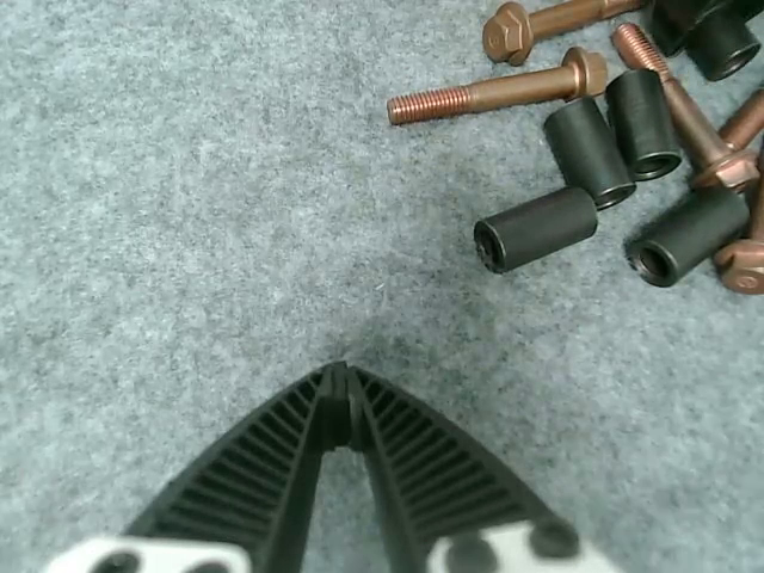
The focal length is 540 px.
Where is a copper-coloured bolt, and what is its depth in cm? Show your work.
Pixel: (581, 74)
Edge pixels: (388, 108), (605, 67)
Size in the image = √((605 − 388)² + (108 − 67)²) = 221 px
Actual size ≈ 7.5 cm
Depth = focal length × actual size ÷ size in the image = 540 × 7.5 ÷ 221 = 18.3 cm
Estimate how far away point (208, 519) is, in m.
0.08
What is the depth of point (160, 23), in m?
0.20
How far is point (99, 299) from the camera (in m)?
0.17
